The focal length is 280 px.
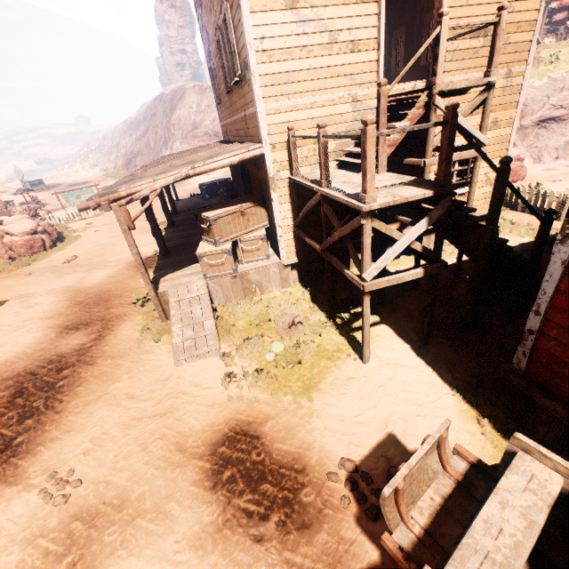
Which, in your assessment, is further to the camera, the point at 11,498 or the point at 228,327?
the point at 228,327

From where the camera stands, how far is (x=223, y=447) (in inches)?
190

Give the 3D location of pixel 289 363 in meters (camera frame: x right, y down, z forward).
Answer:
(0.11, 1.72, 6.23)

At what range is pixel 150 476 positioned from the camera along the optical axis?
4.61 metres

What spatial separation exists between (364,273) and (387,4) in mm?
14560

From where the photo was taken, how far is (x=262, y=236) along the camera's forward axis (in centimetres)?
855

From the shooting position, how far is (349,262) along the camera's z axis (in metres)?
9.08

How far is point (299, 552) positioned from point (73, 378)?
6380mm

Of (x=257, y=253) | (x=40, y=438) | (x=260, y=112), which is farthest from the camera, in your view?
(x=257, y=253)

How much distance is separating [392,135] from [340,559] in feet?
23.7

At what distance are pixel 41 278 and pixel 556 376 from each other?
17390 millimetres

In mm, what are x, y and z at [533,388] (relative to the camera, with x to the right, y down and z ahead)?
(3402, 1413, 3881)

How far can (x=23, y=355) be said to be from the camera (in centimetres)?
802

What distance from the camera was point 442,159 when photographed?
4.41 m

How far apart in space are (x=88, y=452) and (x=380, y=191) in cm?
695

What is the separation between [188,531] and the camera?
3891 mm

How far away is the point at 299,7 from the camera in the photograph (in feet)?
20.0

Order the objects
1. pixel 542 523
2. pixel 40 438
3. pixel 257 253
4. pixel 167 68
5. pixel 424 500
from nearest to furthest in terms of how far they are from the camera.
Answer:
pixel 542 523 → pixel 424 500 → pixel 40 438 → pixel 257 253 → pixel 167 68

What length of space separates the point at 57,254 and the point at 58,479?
49.6 feet

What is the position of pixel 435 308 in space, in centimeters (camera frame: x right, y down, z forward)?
(386, 60, 729)

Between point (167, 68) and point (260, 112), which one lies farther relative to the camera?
point (167, 68)

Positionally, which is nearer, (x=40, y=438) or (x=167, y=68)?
(x=40, y=438)

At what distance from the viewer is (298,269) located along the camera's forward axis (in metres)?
9.12
